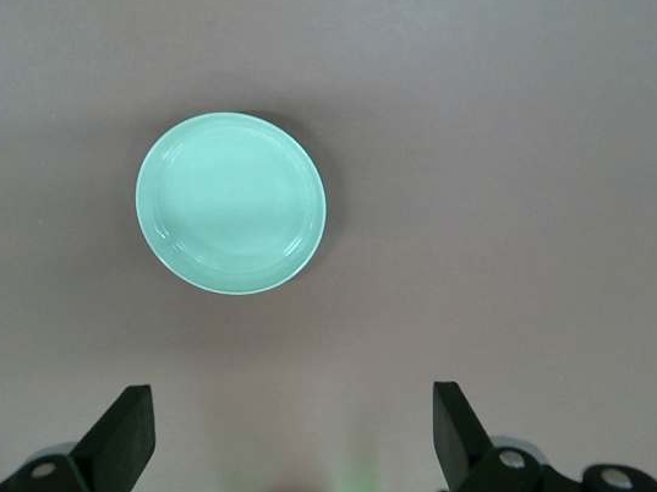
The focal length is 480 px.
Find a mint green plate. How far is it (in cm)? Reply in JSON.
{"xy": [230, 192], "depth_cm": 51.0}
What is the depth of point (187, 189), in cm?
50.9
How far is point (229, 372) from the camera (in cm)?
58.8
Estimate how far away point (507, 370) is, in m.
0.58
